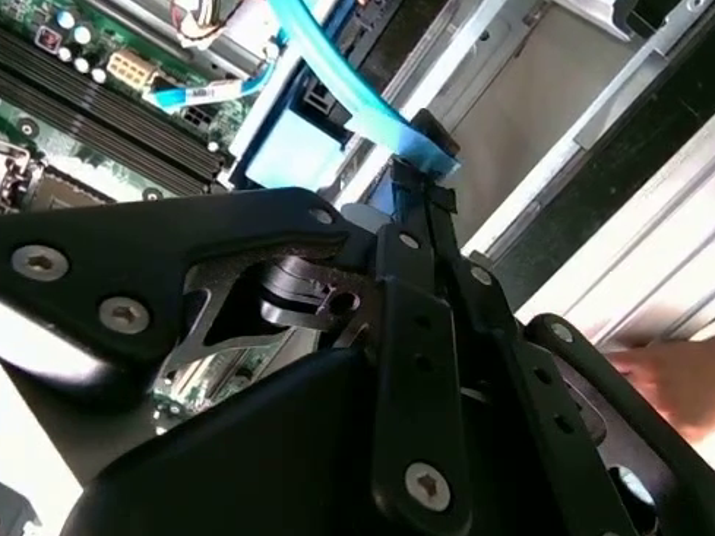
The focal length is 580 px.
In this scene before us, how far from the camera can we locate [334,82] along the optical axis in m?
0.148

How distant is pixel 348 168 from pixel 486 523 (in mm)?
136

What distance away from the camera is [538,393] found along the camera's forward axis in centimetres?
8.9

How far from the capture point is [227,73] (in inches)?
12.60

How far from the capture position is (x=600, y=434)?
108 millimetres

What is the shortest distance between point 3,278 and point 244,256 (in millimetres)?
37

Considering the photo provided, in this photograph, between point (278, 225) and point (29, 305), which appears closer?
point (29, 305)

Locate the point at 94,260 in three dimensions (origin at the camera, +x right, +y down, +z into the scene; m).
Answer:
(-0.035, -0.001, 0.078)

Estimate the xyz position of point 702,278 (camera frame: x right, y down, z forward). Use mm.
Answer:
(242, 7, 398)

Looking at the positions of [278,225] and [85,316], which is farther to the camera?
[278,225]

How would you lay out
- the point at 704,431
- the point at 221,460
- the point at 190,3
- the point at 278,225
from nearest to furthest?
the point at 221,460 < the point at 278,225 < the point at 190,3 < the point at 704,431

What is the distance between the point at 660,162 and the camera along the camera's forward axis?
0.163m

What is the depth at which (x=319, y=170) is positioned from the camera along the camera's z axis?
0.184 metres

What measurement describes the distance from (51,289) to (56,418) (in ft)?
0.050

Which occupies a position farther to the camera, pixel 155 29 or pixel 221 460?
pixel 155 29

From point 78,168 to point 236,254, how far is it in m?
0.287

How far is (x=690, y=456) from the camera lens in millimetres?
99

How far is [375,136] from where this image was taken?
0.153 meters

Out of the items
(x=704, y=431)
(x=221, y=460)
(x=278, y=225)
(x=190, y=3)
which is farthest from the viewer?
(x=704, y=431)

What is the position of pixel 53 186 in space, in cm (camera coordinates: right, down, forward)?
(-18.1, -4.9, 34.5)

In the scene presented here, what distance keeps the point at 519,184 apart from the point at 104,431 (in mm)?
140

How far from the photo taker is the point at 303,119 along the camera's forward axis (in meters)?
0.176

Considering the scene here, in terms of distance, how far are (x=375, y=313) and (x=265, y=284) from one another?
1.03 inches
